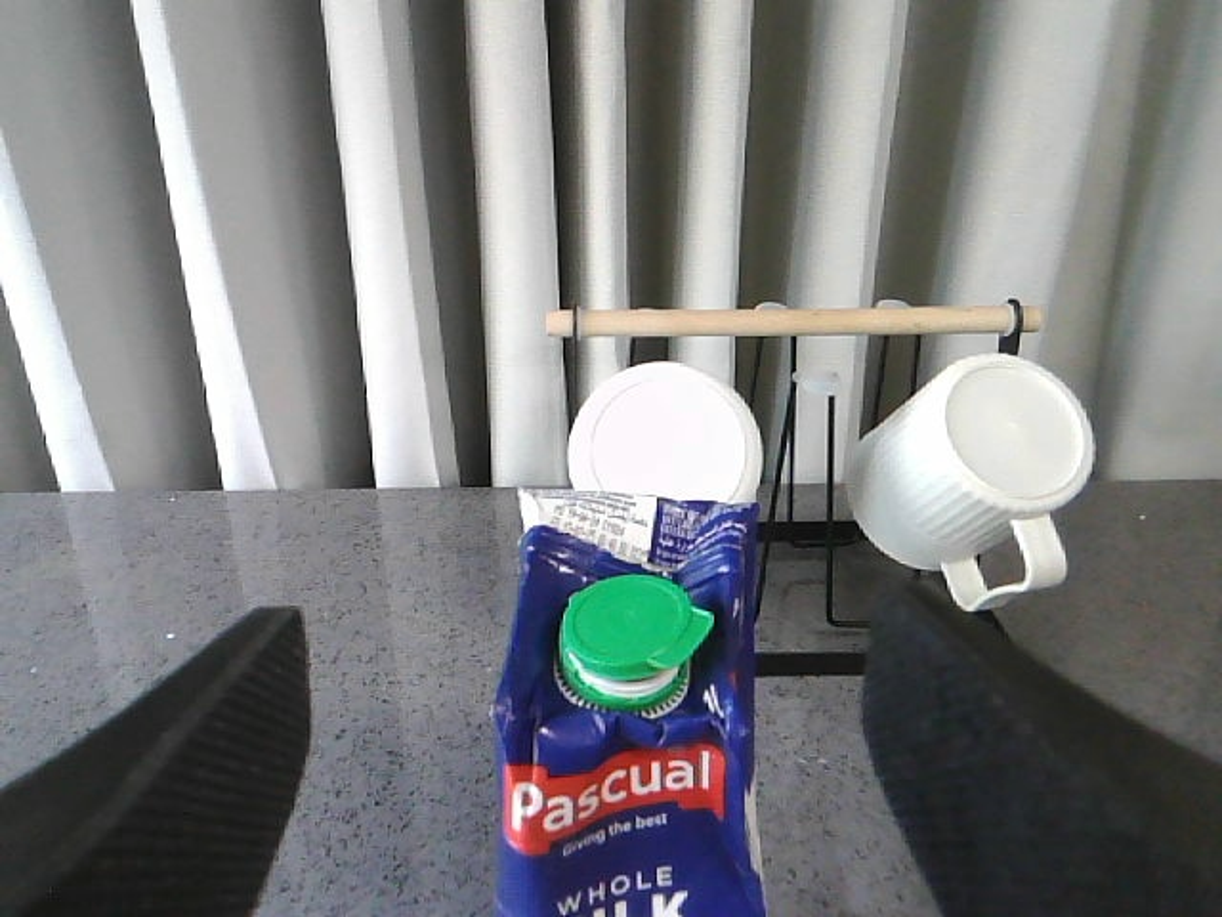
For a two-finger grasp, how wide is the cup at column 986, row 449 in centimetres? Roughly is fine.
Answer:
11
